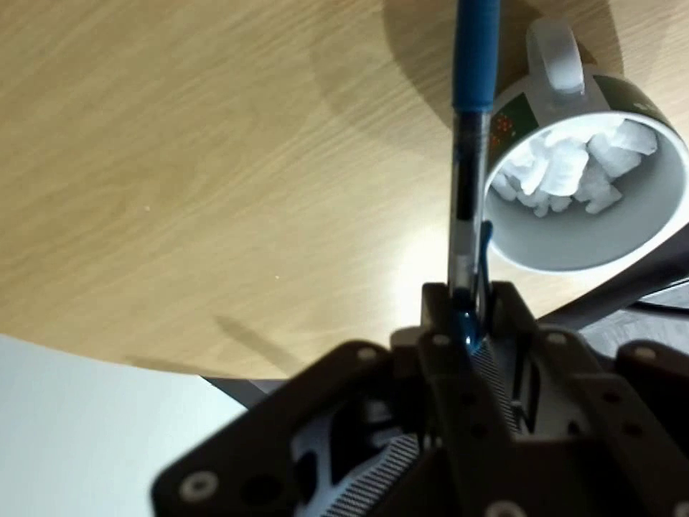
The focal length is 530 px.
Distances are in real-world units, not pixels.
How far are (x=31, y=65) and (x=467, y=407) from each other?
0.395 m

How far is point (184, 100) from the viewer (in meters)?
0.377

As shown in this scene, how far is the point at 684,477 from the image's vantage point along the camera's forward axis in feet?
0.240

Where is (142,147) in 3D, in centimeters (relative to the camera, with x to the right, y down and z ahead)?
(-15.3, -8.4, 40.9)

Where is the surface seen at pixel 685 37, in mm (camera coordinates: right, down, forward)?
(210, -136, 314)

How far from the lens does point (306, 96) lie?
36.5 cm

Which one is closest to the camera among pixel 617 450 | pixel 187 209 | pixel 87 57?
pixel 617 450

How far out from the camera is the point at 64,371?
1.046 m

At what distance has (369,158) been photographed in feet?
1.302

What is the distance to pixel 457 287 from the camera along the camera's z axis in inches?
6.21

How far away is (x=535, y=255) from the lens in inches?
13.52

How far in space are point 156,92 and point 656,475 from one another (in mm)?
378

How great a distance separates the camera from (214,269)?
19.74 inches

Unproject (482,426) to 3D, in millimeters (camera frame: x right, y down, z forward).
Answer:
(24, 29, 89)

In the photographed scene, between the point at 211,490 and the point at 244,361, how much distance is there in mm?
536

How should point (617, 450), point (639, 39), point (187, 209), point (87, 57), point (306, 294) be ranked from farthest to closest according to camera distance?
1. point (306, 294)
2. point (187, 209)
3. point (87, 57)
4. point (639, 39)
5. point (617, 450)

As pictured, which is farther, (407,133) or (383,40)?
(407,133)

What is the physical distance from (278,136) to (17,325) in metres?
0.402

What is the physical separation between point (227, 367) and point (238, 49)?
15.09 inches

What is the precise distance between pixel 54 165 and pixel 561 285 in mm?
444

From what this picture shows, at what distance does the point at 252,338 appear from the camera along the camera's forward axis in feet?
1.881

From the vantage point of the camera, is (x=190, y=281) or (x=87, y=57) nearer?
(x=87, y=57)
